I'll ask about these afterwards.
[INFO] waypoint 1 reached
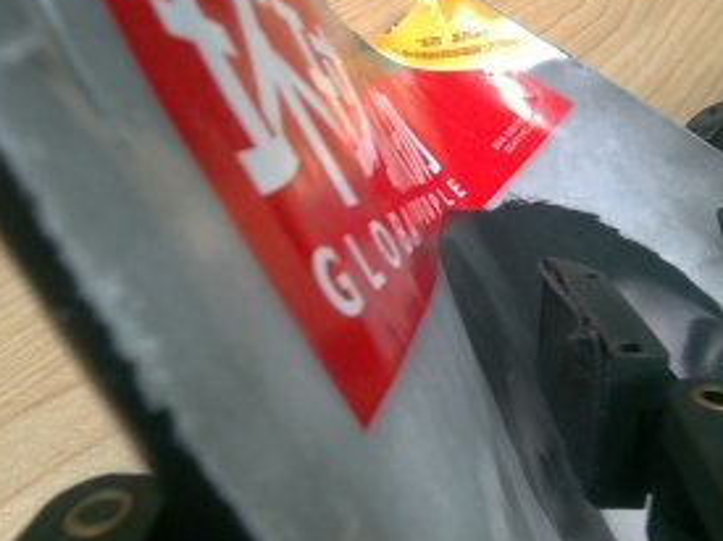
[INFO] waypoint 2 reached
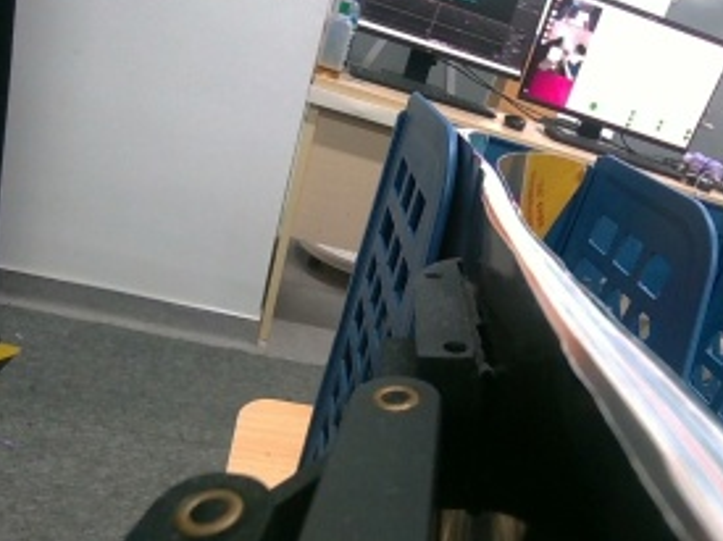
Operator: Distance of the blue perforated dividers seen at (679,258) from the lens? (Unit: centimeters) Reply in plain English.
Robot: Somewhere near 16.6 centimeters.
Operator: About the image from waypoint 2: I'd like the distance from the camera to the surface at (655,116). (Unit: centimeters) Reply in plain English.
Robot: The camera is 181.0 centimeters from the surface at (655,116).
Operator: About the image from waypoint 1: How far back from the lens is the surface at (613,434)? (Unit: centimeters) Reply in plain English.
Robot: It's 7.2 centimeters away.
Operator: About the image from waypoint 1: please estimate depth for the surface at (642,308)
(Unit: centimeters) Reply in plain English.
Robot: It's about 14.4 centimeters away.
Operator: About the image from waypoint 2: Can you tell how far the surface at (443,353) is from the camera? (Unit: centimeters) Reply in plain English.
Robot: Approximately 8.2 centimeters.
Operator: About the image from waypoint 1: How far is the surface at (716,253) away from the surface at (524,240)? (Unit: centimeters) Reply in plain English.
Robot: I get 6.0 centimeters.
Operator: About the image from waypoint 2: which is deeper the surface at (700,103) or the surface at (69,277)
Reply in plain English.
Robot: That's the surface at (700,103).
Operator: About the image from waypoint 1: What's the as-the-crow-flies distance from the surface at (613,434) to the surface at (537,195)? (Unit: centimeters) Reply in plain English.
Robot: Just about 10.6 centimeters.
